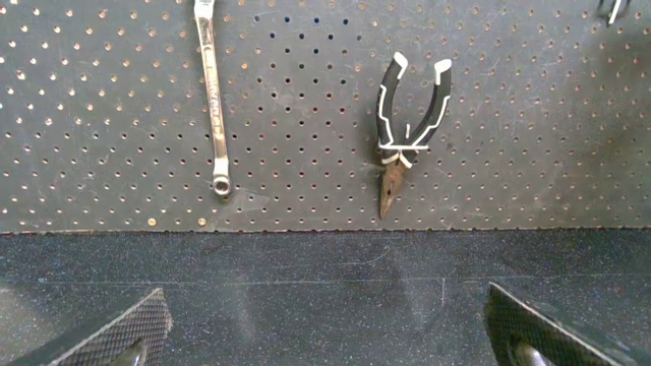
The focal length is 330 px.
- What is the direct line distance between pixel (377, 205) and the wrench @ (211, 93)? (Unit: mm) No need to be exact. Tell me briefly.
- ~200 mm
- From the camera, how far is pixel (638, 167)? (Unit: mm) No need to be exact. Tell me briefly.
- That's 351 mm.
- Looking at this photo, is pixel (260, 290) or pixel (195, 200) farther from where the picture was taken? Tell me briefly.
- Pixel (195, 200), I'd say.
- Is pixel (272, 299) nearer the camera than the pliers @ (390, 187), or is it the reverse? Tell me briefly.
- The closer one is pixel (272, 299).
